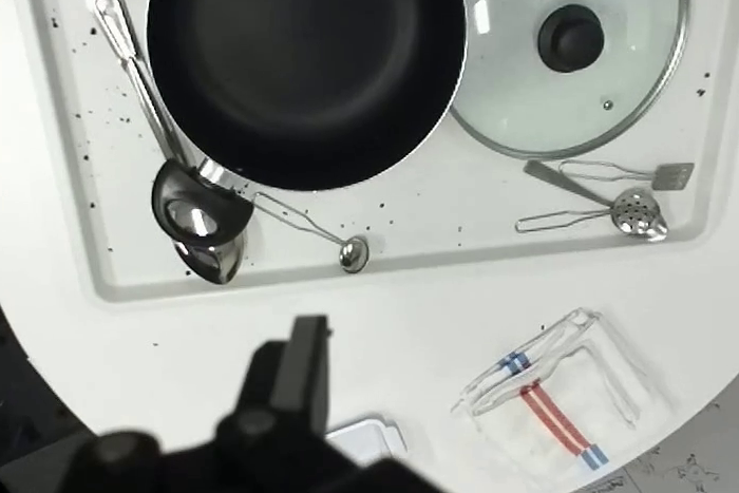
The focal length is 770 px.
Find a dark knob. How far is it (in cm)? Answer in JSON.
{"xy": [571, 40], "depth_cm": 69.4}
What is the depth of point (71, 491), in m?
0.099
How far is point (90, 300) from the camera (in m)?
0.751
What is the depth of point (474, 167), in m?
0.767
